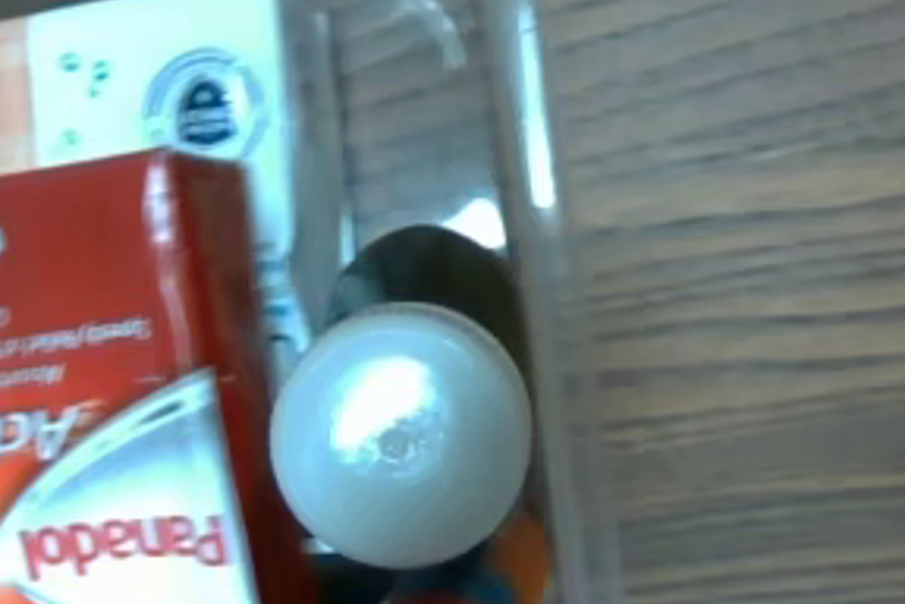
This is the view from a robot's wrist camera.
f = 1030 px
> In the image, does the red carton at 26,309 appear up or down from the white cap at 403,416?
up
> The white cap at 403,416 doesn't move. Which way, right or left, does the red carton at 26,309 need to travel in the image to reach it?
right
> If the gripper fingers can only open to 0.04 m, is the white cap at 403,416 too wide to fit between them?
No
